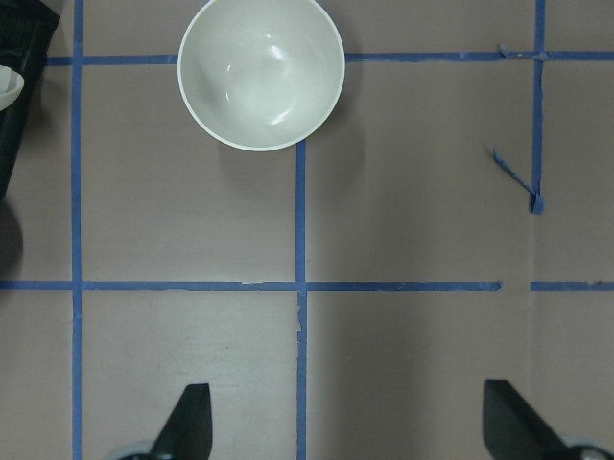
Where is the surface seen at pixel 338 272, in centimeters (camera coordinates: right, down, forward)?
(2.9, 4.6, 47.1)

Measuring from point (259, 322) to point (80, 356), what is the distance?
199 mm

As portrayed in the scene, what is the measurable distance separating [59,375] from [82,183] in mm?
210

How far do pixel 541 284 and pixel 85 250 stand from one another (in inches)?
19.06

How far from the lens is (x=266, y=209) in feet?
1.54

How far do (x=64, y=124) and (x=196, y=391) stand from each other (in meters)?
0.43

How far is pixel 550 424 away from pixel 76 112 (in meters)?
0.60

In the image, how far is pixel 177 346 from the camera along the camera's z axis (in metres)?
0.48

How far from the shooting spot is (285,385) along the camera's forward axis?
477mm

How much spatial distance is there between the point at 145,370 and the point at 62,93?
1.015 ft

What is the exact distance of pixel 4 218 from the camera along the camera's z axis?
1.562ft

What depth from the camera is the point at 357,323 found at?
18.61 inches

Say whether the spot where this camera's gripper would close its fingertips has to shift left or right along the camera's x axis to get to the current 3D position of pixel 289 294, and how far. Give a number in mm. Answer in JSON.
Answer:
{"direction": "left", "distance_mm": 35}

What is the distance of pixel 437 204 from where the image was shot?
18.29 inches

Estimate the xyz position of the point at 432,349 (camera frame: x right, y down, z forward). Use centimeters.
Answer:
(12.8, 12.8, 47.1)

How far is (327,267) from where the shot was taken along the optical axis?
1.545ft

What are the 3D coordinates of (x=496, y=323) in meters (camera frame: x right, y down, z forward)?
(0.195, 0.099, 0.467)

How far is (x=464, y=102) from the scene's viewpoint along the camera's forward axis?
460 millimetres

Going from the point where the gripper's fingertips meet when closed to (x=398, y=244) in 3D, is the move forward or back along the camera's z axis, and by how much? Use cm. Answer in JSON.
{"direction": "forward", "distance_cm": 30.7}

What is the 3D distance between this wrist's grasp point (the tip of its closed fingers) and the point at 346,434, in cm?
35.8

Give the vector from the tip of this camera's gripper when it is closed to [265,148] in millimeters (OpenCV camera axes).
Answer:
(-54, -133, 246)

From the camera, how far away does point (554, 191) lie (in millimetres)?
460
